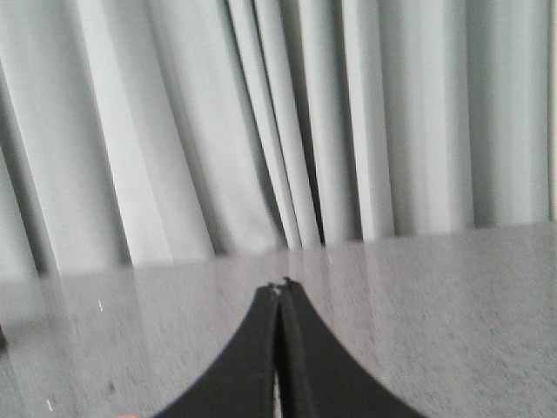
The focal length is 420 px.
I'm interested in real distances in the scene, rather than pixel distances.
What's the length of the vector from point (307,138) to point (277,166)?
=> Just about 6.4 centimetres.
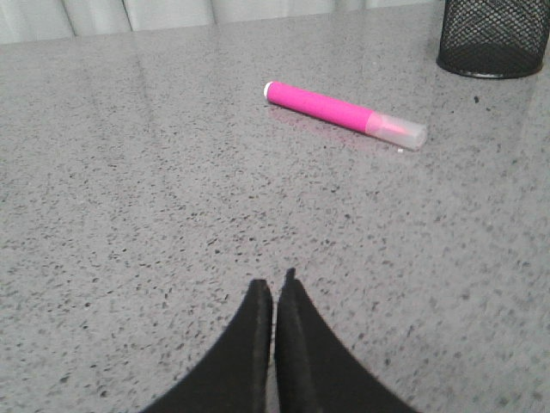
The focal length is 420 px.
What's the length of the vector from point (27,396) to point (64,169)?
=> Just about 16.0 centimetres.
